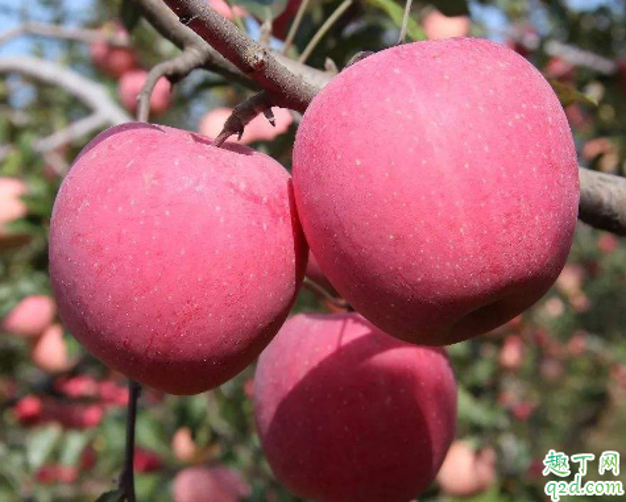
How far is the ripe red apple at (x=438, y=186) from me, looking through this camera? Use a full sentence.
The z-distance from the camera to the ripe red apple at (x=438, y=186) is 33.6cm.
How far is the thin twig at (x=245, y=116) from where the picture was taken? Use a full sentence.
From where the picture was taken, the thin twig at (x=245, y=116) is about 37.3cm away.
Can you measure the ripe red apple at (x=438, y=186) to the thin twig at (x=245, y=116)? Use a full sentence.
A string stretched from the ripe red apple at (x=438, y=186) to the thin twig at (x=245, y=116) would measure 7.4cm.
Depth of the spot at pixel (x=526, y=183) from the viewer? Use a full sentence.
The camera sees the spot at pixel (x=526, y=183) at a depth of 34.1cm.
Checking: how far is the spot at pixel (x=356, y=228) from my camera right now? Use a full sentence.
Seen from the camera, the spot at pixel (x=356, y=228) lies at a depth of 34.2cm.
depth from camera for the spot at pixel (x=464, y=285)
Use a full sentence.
Seen from the camera, the spot at pixel (x=464, y=285) lies at a depth of 34.1cm.
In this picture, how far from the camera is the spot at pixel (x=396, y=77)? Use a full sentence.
The camera is separated from the spot at pixel (x=396, y=77) by 34.8cm.
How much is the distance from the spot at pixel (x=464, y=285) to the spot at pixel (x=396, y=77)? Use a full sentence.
The spot at pixel (x=396, y=77) lies at a distance from the spot at pixel (x=464, y=285) of about 6.6cm.
